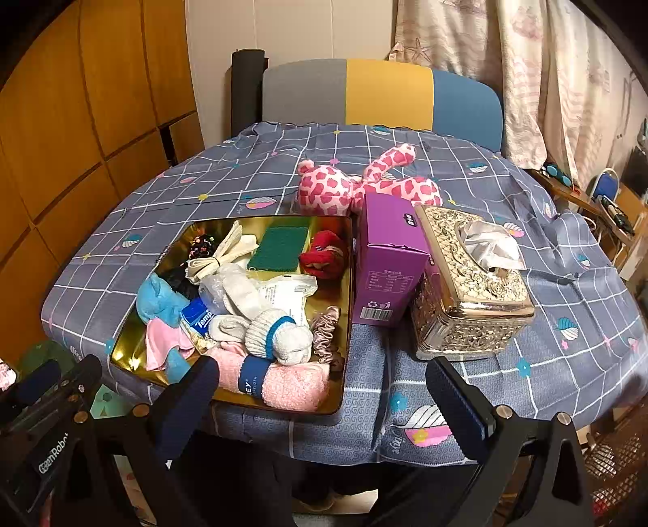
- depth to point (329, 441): 21.7 cm
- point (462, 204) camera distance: 49.9 cm
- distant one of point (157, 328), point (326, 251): point (326, 251)
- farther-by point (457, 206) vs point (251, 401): 26.4 cm
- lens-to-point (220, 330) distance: 24.6 cm
